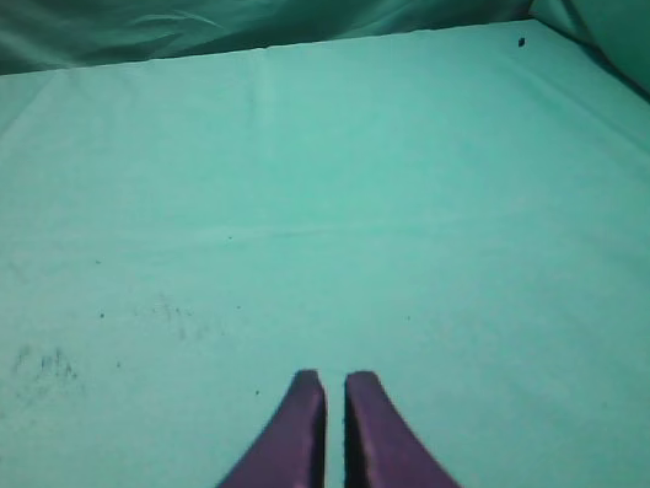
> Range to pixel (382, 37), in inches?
26.7 inches
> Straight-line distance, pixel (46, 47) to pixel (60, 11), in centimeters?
4.9 centimeters
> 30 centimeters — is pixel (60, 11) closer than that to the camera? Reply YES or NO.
NO
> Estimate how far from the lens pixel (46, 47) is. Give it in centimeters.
73.3 centimeters
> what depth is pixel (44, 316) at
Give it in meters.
0.363 meters
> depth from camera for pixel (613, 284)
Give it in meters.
0.334 meters
